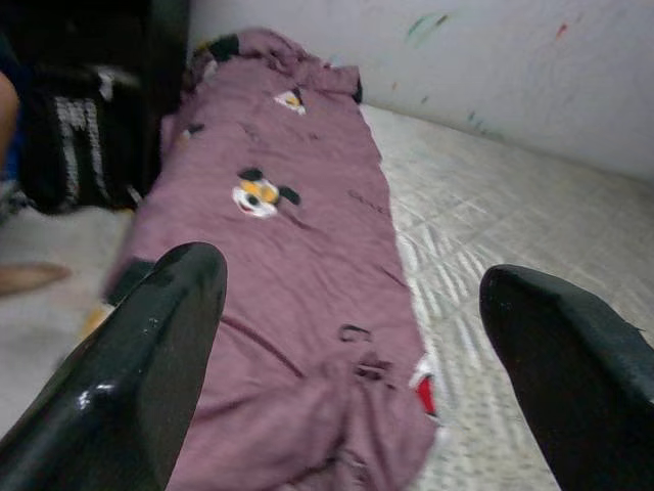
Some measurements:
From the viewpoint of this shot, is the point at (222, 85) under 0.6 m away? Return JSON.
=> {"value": false}
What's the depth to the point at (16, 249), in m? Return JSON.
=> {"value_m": 1.038}
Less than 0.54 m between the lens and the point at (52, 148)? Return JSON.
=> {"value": false}
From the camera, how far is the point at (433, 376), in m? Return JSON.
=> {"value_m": 0.584}
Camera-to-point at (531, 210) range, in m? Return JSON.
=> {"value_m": 1.134}
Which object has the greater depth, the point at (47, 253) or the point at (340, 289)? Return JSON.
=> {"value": "point at (47, 253)"}
